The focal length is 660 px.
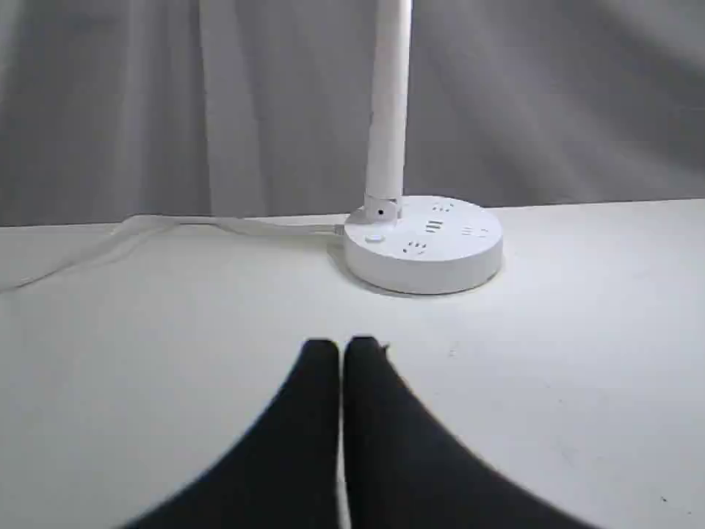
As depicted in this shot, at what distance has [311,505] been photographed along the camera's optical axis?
0.219ft

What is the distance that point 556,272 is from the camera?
59.4cm

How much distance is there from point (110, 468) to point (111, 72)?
1118 mm

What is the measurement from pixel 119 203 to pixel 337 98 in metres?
0.528

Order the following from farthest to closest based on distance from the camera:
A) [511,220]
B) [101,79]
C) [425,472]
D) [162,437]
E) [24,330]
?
[101,79]
[511,220]
[24,330]
[162,437]
[425,472]

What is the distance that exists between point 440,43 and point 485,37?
0.322ft

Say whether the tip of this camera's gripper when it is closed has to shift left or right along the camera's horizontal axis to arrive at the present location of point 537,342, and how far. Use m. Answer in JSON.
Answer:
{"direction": "right", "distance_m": 0.139}

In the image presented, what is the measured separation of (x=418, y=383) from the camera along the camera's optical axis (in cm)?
46.0

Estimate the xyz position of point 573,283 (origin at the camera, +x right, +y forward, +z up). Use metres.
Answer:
(0.188, 0.575, -0.016)

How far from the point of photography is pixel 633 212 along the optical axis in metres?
0.703

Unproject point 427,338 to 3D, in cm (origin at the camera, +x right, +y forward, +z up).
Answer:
(5.7, 50.7, -5.6)

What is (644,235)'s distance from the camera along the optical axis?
656mm

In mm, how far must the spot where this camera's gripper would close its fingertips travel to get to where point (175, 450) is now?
317

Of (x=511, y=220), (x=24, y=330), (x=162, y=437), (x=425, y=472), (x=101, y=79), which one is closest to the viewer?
(x=425, y=472)

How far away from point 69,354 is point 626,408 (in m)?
0.392

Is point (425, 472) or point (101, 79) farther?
point (101, 79)

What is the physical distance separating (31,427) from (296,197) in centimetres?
100.7

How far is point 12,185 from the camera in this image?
142.6cm

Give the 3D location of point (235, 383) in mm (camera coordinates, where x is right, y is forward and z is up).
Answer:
(-82, 463, -82)

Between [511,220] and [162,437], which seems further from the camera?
[511,220]

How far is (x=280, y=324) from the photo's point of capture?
52.6 cm

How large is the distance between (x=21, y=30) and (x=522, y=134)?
42.35 inches

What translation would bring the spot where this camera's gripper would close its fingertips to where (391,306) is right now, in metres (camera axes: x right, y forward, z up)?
(0.034, 0.425, -0.012)

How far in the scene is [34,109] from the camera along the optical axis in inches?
53.56

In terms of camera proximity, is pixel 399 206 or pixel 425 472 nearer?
pixel 425 472

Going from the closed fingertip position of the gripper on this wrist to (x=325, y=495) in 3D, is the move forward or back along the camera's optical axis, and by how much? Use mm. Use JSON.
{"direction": "back", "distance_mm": 52}

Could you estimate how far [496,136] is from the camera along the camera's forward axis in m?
1.459
